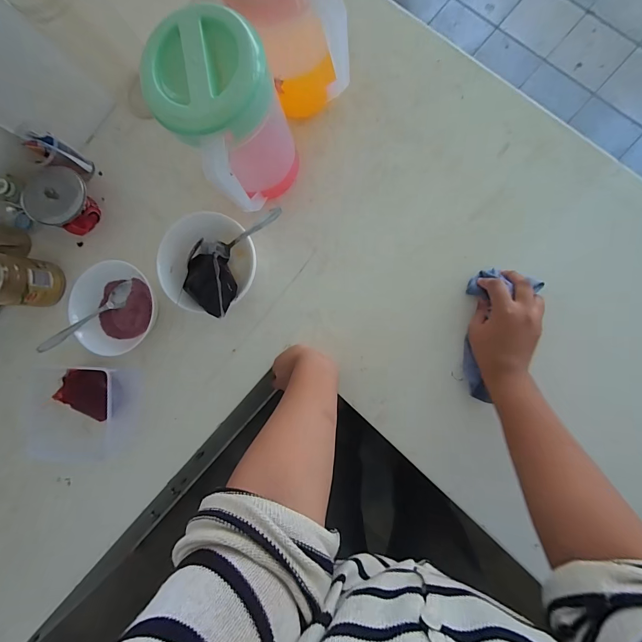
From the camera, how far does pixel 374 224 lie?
1.707 feet

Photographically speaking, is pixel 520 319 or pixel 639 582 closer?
pixel 639 582

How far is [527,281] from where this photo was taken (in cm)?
45.1

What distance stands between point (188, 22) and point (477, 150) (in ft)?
1.31

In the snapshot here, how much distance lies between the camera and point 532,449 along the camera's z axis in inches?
15.14

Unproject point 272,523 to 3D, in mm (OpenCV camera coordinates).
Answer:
(-35, 144, 248)

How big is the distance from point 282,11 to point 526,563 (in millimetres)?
707

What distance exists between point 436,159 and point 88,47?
0.51 meters

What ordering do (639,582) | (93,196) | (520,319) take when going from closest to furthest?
(639,582) → (520,319) → (93,196)

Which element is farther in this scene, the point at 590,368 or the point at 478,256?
the point at 590,368

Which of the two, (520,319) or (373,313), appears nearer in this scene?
(520,319)

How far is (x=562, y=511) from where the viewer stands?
0.35 meters

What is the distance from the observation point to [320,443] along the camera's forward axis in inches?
13.68

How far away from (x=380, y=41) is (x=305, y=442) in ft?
1.92

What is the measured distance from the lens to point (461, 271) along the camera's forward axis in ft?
1.66

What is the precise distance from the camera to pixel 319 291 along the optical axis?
0.53 meters

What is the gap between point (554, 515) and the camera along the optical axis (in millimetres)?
352

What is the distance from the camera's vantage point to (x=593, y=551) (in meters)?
0.32

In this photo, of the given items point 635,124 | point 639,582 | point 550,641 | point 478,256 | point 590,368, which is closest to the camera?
point 550,641

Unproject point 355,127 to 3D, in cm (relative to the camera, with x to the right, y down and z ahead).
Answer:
(5.3, -29.4, 51.8)

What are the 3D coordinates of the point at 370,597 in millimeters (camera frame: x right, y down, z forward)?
(37, 206, 262)

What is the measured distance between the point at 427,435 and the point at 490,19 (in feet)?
4.80

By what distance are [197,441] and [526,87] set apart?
1.46 m
